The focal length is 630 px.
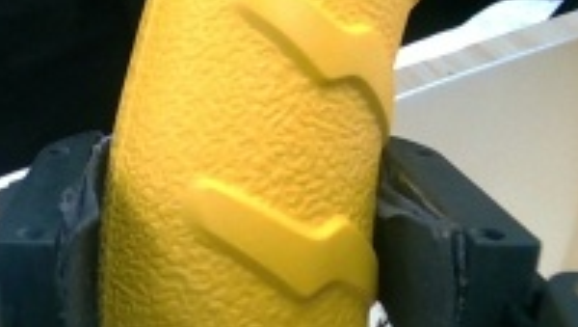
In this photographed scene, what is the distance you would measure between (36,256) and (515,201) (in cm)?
25.1

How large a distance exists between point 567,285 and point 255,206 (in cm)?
3.7

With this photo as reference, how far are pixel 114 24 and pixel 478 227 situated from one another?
119.3 centimetres

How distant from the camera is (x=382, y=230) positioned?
0.297 ft

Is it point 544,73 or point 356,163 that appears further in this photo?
point 544,73

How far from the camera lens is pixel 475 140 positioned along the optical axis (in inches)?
10.43

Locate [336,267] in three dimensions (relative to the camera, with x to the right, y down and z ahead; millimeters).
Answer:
(6, 13, 82)

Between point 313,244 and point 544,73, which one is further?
point 544,73

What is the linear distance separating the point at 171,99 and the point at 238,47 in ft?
0.035

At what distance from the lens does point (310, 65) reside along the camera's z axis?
0.261ft

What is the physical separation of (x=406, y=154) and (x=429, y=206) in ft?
0.048

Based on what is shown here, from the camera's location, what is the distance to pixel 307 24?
7.9 centimetres

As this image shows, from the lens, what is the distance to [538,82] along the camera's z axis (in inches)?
10.26

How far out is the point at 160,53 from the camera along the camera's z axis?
81mm

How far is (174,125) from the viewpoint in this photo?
0.259 feet

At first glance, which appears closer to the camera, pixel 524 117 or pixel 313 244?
pixel 313 244

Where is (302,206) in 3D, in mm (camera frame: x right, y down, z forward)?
(1, 5, 80)

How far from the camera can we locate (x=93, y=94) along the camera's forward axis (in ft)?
4.046

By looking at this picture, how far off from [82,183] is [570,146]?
9.58 inches

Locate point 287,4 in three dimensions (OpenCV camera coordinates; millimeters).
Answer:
(0, -20, 79)

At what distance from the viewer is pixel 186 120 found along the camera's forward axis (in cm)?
7.9
